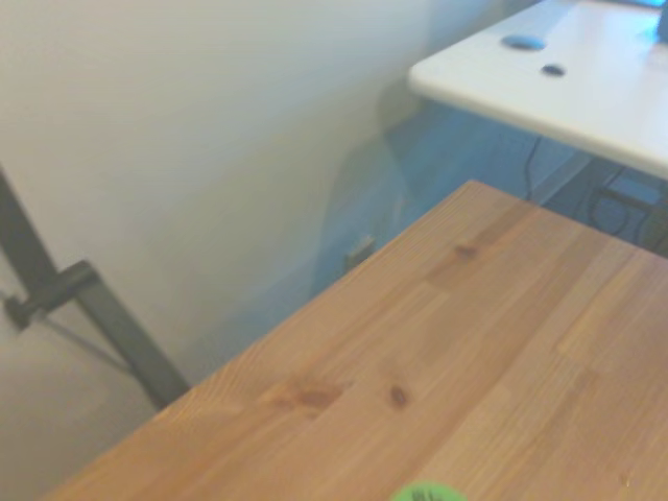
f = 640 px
**Camera-to-spot at x=548, y=304 range?**
Around 55.6 cm.

**For this image, determine the depth of the white desk at x=564, y=73.**
Its depth is about 92.3 cm.

**Relative to the camera, is the spot at x=66, y=254 farther off than the spot at x=442, y=267? (Y/N)**
Y

**the depth at the spot at x=637, y=41?**
I'd say 103.2 cm.

**I want to know how far the white desk at x=564, y=73 is from the spot at x=398, y=118.**
Approximately 30.3 cm.

**Looking at this photo, what's the depth of the spot at x=600, y=218?**
Looks like 193.1 cm.

**What depth would a depth sensor at the camera report for the spot at x=398, y=118?**
The spot at x=398, y=118 sits about 113.7 cm away.

